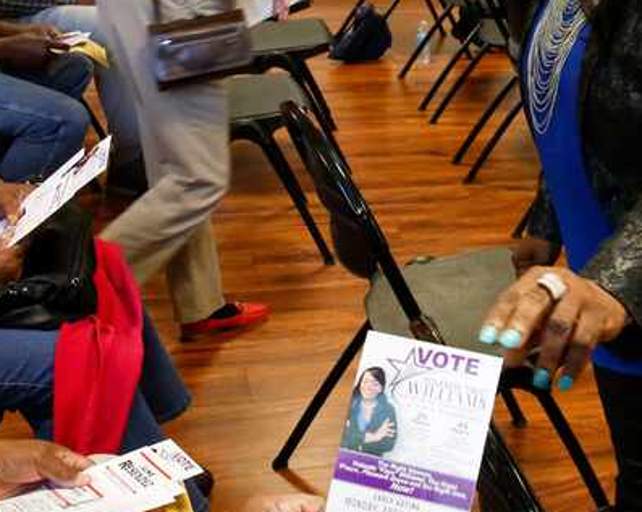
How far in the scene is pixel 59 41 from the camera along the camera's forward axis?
3.48 meters

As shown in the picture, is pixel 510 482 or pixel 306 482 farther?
pixel 306 482

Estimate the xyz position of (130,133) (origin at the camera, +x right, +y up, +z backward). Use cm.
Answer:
(-70, 45, -416)

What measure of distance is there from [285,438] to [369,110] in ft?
9.31

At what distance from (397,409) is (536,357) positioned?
11.0 inches

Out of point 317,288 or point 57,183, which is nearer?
point 57,183

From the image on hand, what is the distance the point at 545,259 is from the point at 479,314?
0.38 meters

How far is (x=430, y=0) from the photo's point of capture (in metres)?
6.95

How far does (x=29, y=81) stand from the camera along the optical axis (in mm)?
3735

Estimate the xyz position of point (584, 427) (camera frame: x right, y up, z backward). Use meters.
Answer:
(0.62, -0.40, -2.76)

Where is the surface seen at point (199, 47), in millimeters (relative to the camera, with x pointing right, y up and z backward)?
(-289, 498, -2708)

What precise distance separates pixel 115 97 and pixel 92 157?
2.29 m

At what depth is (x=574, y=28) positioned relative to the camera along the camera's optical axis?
1.41 metres

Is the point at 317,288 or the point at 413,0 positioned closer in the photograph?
the point at 317,288

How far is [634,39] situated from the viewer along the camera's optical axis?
1.28 metres

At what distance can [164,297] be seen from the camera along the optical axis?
136 inches

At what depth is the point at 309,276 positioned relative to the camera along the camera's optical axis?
141 inches

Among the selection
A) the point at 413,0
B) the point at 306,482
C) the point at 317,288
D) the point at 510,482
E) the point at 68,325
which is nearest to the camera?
the point at 510,482

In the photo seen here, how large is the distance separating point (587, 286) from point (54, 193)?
117 centimetres

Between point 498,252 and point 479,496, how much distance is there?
4.43 feet

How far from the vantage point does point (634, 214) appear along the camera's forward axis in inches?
43.0

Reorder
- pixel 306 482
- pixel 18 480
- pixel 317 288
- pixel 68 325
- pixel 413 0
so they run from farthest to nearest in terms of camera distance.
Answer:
pixel 413 0 > pixel 317 288 > pixel 306 482 > pixel 68 325 > pixel 18 480

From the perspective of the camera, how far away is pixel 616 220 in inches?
56.6
